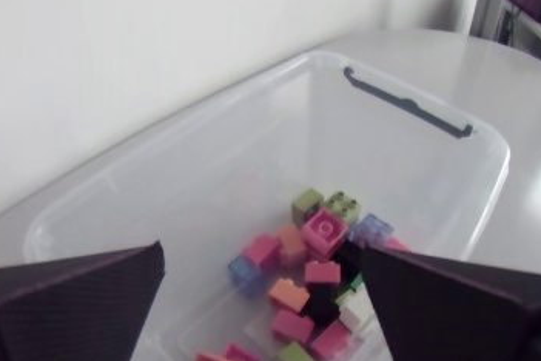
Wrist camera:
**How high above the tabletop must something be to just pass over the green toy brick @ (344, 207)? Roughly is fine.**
It reaches 0.05 metres.

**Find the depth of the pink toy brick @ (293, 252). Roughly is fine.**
About 0.32 metres.

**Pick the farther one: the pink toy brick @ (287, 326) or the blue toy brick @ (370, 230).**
I think the blue toy brick.

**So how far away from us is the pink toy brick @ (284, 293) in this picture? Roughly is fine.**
Maybe 0.29 metres.

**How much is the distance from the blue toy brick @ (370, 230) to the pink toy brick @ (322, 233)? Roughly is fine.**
That's roughly 0.05 metres.

